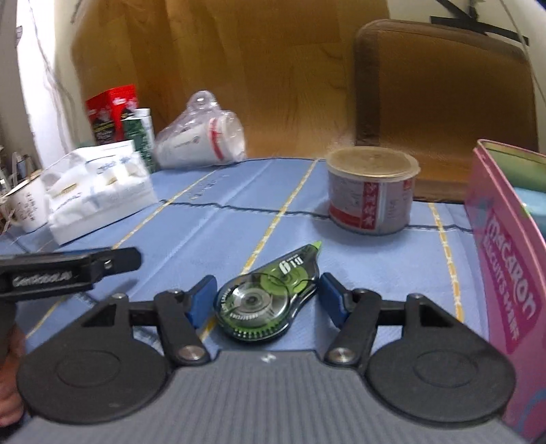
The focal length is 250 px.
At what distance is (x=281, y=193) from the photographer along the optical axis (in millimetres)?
294

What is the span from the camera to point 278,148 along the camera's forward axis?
457 millimetres

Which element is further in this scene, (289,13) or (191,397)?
(289,13)

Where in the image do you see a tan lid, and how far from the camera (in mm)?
(373, 162), 205 mm

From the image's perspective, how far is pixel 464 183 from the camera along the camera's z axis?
24.9cm

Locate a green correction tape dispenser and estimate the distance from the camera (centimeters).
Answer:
(269, 301), 11.5 centimeters

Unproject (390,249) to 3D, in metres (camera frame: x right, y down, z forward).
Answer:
(0.100, 0.029, 0.186)

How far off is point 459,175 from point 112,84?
2.563ft

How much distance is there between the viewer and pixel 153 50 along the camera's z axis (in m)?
0.436

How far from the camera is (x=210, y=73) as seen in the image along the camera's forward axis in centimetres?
44.1

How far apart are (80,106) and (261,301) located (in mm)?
838

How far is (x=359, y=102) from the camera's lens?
14.81 inches

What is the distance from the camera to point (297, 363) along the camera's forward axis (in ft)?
0.170

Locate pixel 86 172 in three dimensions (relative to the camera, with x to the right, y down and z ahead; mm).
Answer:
(-236, -53, 259)

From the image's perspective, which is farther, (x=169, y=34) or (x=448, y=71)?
(x=169, y=34)

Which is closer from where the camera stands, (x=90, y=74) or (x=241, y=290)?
(x=241, y=290)

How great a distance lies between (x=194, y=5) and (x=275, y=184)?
0.417 metres

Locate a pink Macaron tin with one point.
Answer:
(508, 273)

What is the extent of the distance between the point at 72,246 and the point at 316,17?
507 mm

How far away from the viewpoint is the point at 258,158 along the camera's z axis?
1.406ft
